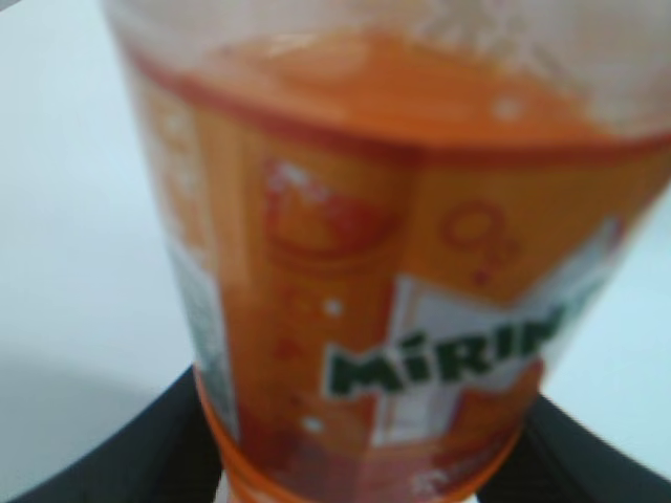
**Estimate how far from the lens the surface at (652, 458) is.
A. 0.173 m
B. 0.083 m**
A

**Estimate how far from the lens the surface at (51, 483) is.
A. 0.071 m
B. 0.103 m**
A

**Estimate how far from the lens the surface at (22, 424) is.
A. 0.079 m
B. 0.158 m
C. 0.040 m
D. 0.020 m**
B

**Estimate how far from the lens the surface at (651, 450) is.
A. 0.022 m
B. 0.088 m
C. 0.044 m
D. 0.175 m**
D

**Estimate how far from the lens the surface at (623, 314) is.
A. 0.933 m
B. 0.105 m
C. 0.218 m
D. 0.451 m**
C

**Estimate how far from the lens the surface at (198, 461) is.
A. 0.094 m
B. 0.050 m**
A

